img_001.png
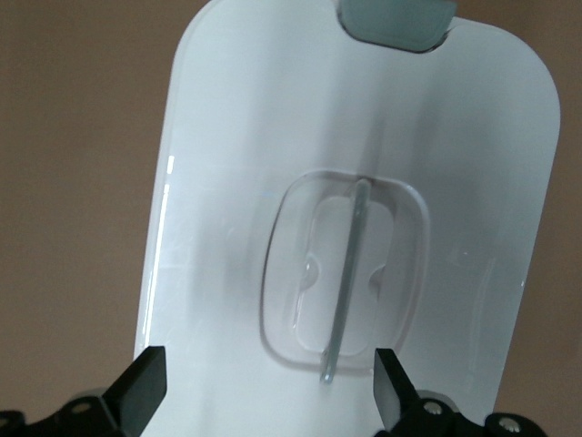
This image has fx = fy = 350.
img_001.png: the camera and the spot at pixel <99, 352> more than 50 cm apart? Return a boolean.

false

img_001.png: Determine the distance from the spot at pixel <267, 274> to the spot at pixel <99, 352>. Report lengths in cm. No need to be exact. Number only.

26

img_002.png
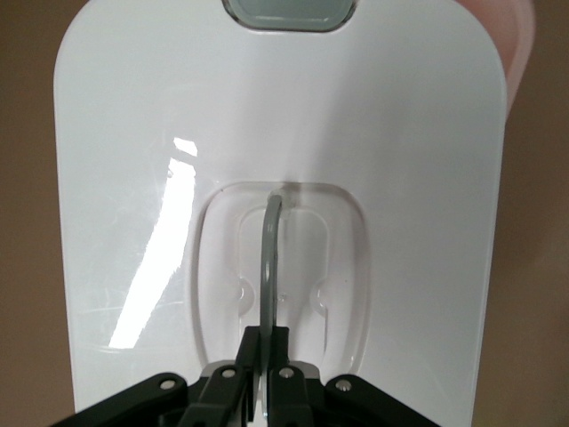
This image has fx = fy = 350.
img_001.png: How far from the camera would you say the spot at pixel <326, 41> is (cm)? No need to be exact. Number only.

20

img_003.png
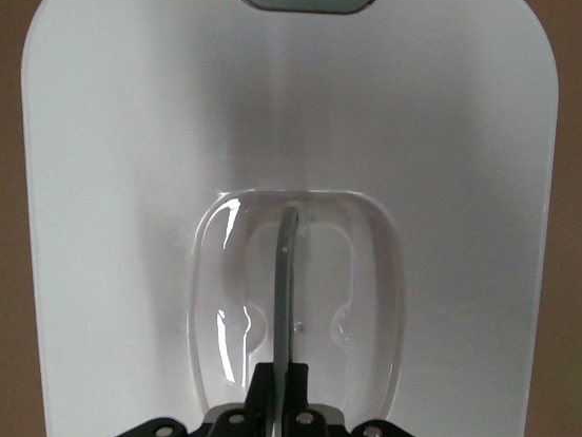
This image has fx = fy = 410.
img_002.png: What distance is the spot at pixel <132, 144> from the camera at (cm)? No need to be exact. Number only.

18

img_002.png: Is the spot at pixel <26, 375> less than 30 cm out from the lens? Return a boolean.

false

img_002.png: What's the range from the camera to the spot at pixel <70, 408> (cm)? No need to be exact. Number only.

43

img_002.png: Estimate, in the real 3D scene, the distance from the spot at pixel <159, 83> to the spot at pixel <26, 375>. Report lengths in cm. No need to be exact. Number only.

44

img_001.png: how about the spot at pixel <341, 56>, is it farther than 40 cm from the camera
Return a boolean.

false

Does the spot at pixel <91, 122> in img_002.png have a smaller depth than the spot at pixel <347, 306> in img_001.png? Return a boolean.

true

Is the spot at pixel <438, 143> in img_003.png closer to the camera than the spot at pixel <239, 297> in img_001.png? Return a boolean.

true

